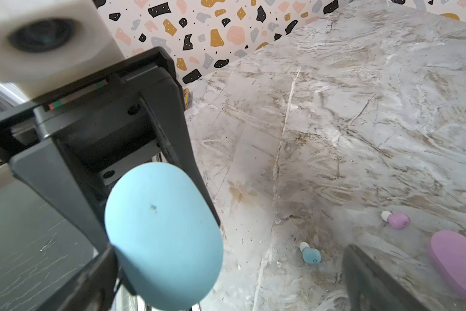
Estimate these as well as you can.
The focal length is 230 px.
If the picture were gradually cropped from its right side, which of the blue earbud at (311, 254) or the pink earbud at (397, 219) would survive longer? the blue earbud
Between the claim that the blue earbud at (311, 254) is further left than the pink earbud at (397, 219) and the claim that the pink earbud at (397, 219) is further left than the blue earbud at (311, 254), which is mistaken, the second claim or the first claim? the second claim
